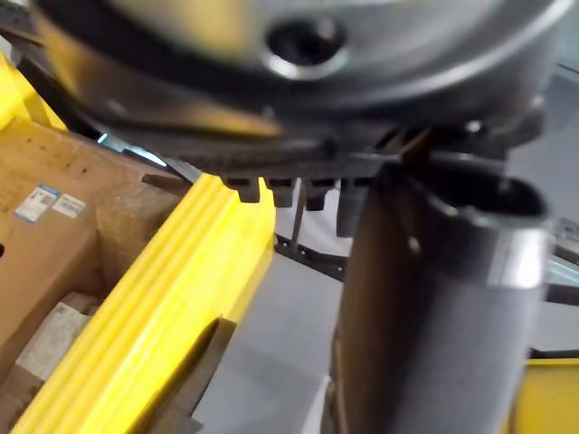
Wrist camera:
Longest visible extent of the stickers at column 39, row 202 in centimetres? Just the number.
6.1
Any idea how far the stickers at column 39, row 202 is from the cardboard box at column 63, row 262 in centimetres? Just the number.
11.7
